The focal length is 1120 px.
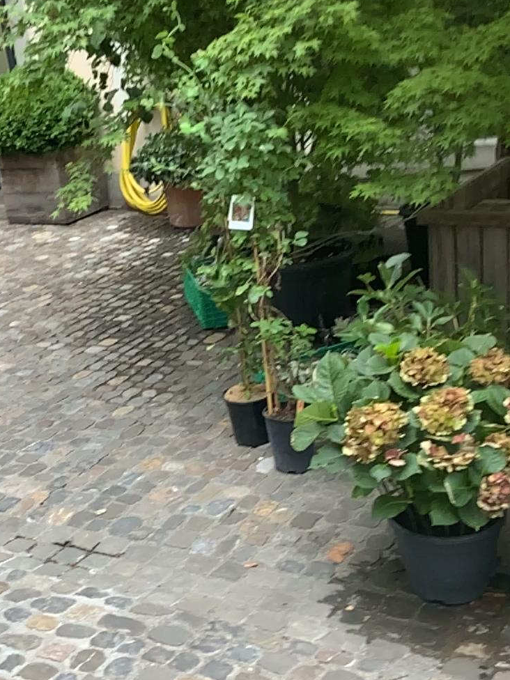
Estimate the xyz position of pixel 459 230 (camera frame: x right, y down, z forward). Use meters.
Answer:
(0.77, -0.41, 4.26)

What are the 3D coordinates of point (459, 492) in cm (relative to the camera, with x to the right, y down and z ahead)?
(51, 38, 282)

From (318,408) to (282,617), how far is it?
0.59 metres

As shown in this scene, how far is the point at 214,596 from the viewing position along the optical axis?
3.14 meters

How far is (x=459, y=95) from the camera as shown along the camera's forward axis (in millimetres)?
3749

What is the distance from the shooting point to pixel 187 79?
391cm

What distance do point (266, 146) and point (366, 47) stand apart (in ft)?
1.56

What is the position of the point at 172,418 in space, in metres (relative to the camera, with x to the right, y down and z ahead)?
(-0.33, 0.32, 4.48)

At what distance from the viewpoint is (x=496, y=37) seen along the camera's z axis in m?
3.92

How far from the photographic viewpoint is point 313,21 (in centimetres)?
374

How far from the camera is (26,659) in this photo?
2887 mm

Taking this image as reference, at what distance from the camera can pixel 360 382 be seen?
2.98m

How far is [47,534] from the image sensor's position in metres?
3.61

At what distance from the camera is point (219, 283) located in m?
4.11
